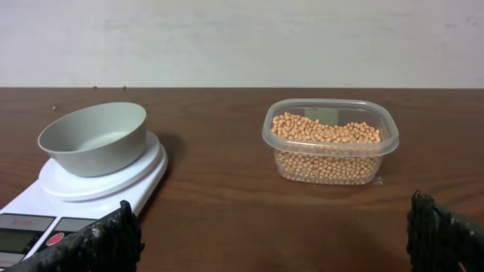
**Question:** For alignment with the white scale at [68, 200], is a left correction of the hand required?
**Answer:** Yep.

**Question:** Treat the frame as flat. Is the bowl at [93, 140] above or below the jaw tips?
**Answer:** Above.

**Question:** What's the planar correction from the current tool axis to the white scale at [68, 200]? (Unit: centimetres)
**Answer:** 22 left / 13 down

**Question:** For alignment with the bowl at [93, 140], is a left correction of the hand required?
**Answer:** Yep.

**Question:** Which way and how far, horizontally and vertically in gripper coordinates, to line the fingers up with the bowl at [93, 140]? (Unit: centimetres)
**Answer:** 24 left / 10 down

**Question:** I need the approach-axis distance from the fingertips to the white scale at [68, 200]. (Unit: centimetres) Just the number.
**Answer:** 17

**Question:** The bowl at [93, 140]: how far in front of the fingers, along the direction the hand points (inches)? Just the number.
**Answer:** 10

